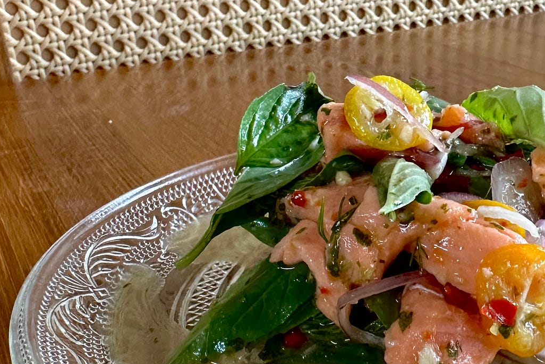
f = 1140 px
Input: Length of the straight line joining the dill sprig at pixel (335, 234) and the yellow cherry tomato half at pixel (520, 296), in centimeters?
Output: Somewhere around 5.4 cm.
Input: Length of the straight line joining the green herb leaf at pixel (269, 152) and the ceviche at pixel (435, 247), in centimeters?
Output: Somewhere around 7.9 cm.
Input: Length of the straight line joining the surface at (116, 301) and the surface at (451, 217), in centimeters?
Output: Somewhere around 10.9 cm.
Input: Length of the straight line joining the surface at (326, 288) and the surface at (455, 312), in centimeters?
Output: Somewhere around 3.8 cm.
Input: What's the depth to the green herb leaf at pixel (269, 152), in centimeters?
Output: 35.2 cm from the camera.
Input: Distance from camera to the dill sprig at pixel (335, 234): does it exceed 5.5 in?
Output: yes
